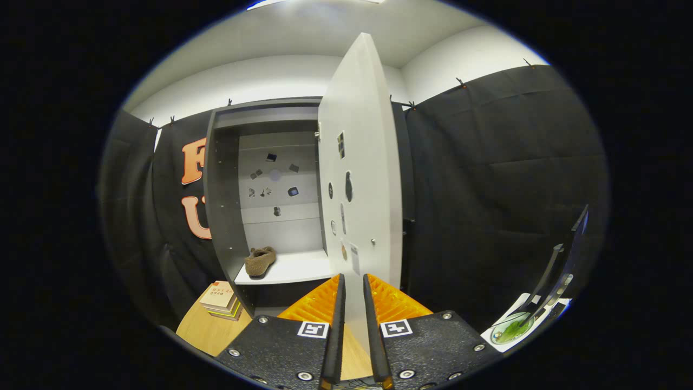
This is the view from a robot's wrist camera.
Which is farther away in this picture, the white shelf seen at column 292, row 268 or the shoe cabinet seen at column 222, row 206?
the white shelf
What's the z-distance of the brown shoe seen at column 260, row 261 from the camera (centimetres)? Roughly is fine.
47 cm
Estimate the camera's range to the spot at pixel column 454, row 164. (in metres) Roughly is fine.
0.88 m
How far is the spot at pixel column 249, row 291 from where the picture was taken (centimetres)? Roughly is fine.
51 cm
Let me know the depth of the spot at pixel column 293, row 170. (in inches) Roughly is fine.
29 in
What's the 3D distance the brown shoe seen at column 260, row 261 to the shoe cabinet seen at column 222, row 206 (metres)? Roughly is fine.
0.23 m
